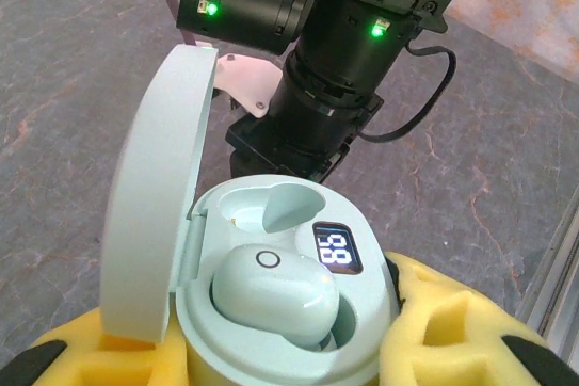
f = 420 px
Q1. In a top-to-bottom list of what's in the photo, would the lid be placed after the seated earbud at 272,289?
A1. no

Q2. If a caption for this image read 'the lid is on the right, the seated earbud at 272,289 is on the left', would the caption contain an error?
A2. yes

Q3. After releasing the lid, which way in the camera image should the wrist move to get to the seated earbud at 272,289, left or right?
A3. right

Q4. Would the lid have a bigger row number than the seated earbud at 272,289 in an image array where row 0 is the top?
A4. no

